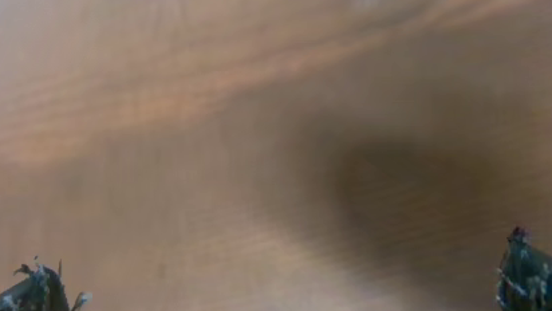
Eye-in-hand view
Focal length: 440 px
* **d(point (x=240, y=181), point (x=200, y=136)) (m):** 0.047
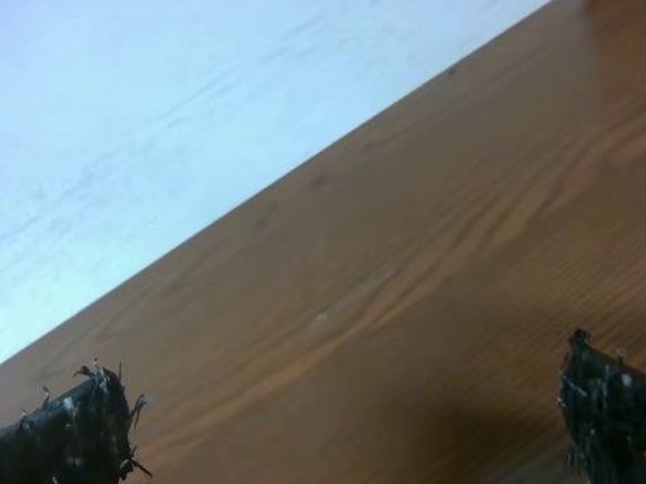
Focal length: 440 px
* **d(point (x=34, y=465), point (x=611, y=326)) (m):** 0.274
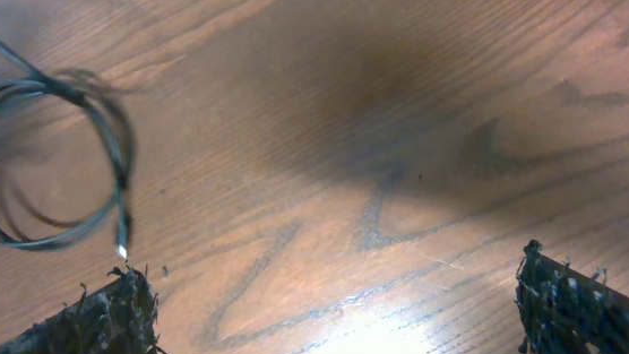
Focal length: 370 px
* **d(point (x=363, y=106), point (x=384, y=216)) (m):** 0.085
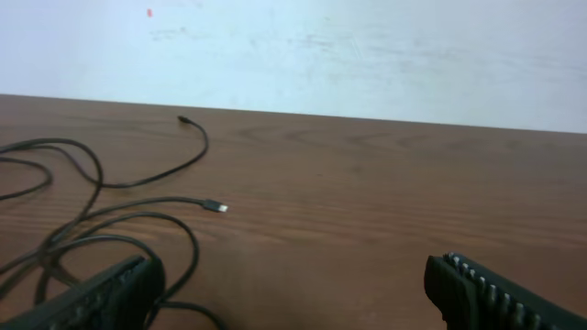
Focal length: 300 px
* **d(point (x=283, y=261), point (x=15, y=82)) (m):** 0.615
